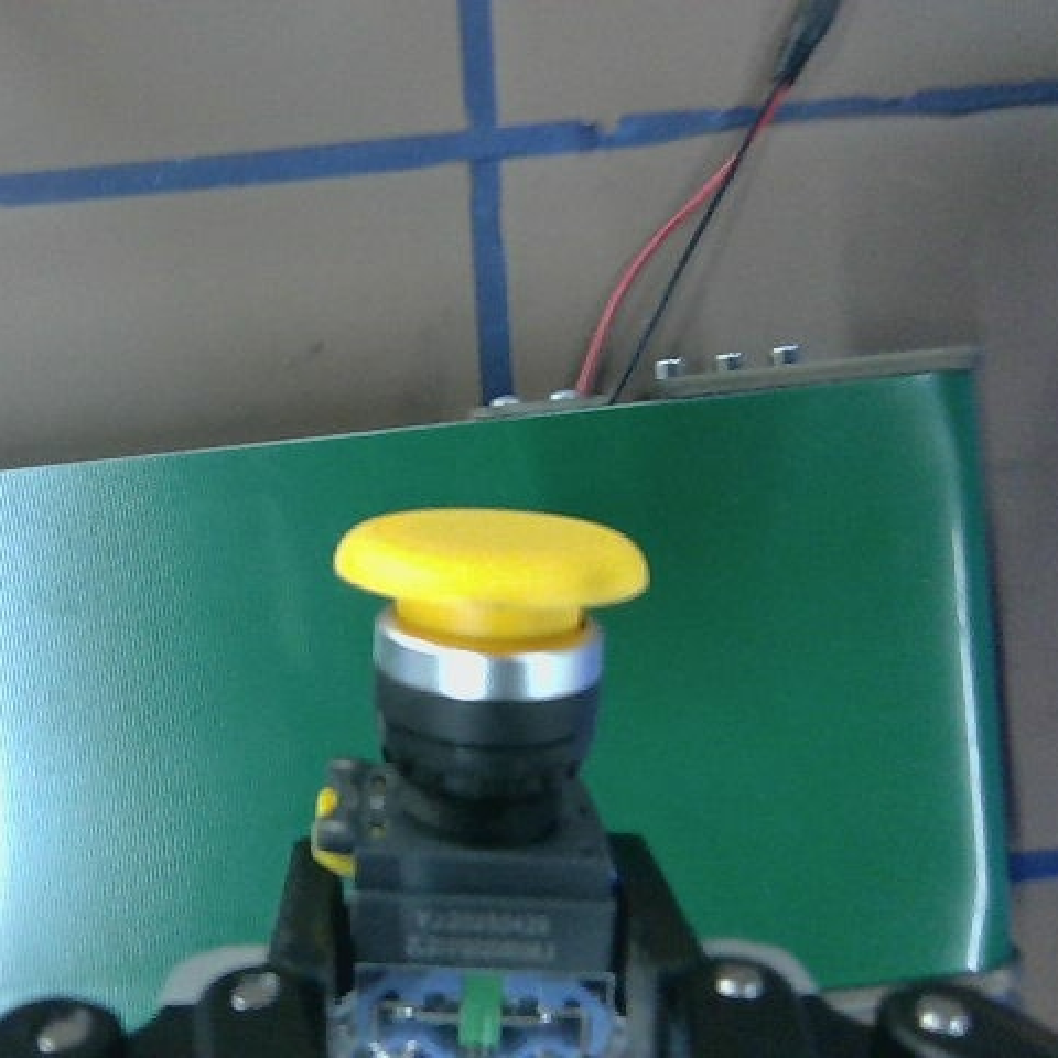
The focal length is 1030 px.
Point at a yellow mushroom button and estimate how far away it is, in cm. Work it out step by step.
Location: (486, 578)
Endpoints: (342, 579), (646, 579)
Size in the image = 646 - 342 = 304 px
Actual size: about 4.4 cm
Depth = focal length * actual size / size in the image = 1030 * 4.4 / 304 = 14.9 cm
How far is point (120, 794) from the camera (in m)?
0.257
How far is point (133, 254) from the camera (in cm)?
31.8
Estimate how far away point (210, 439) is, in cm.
32.1
